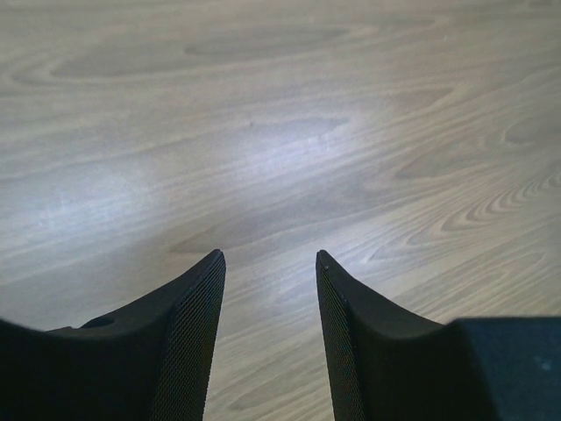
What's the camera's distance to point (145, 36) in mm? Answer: 259 millimetres
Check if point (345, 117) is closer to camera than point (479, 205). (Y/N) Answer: Y
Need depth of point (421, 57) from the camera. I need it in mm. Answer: 350 millimetres
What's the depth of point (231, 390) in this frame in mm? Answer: 277 millimetres
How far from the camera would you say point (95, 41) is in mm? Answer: 248 millimetres
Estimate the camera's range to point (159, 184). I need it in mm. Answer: 261 millimetres
